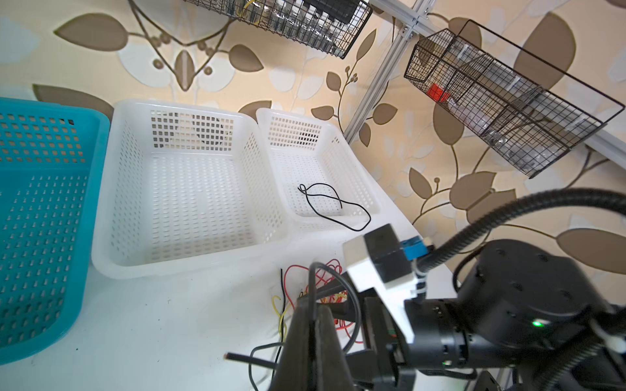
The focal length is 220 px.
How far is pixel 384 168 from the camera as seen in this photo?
2.719 ft

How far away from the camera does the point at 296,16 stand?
32.0cm

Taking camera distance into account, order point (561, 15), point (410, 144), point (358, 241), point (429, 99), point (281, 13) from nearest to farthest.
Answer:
1. point (358, 241)
2. point (281, 13)
3. point (561, 15)
4. point (429, 99)
5. point (410, 144)

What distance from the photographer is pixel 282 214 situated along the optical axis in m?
0.398

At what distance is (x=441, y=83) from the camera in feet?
1.770

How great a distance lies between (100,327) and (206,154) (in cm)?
35.6

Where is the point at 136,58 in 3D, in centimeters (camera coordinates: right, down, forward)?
(-31.0, -22.5, 38.3)

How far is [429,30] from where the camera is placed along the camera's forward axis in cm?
61.1

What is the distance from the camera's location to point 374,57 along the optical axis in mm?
687

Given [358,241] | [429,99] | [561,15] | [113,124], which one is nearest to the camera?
[358,241]

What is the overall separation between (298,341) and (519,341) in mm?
187

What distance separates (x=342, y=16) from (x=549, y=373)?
0.452 meters

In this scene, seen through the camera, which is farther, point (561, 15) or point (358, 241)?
point (561, 15)

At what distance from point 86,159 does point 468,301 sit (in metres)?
0.599

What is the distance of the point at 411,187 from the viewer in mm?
759

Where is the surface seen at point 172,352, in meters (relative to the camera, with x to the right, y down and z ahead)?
(-0.195, 0.205, 0.303)

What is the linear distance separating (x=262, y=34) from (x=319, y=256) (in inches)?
18.43

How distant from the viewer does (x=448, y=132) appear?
645 millimetres

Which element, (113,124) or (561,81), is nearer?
(113,124)

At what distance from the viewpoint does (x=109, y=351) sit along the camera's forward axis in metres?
0.281

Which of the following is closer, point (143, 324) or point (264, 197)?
point (143, 324)

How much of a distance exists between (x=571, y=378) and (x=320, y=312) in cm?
22.9

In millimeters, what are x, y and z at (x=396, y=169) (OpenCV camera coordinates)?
(304, -86, 790)
